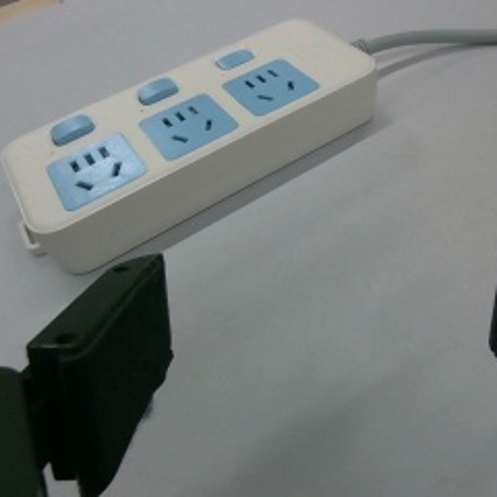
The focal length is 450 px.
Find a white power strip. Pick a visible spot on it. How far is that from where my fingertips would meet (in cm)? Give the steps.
Where the fingertips would meet: at (332, 278), depth ≈ 11.4 cm
White power strip: at (114, 170), depth ≈ 17.8 cm
Ahead = object depth − fingertip depth = 17.8 − 11.4 = 6.4 cm
Right of the fingertips ≈ -8.1 cm
Down from the fingertips ≈ -3.8 cm
Straight-line distance = √(ahead² + right² + down²) = √(6.4² + (-8.1)² + (-3.8)²) = 11.0 cm
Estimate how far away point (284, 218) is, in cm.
19.7
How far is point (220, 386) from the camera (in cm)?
15.2
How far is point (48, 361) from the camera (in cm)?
6.5
